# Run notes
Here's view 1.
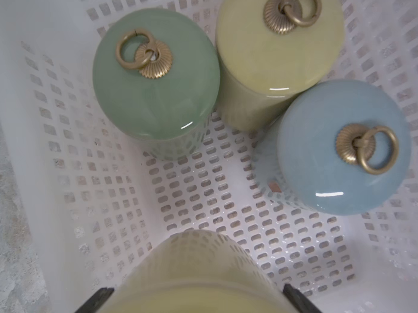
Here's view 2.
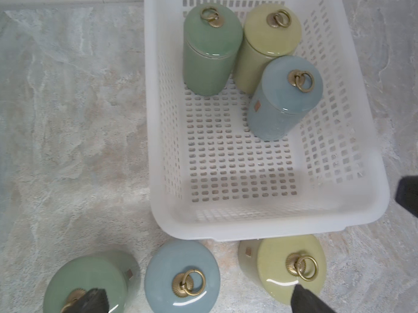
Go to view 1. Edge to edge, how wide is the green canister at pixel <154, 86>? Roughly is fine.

8 centimetres

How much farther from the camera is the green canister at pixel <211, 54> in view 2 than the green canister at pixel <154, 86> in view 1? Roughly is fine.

14 centimetres

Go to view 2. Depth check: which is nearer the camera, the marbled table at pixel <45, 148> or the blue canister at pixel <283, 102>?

the blue canister

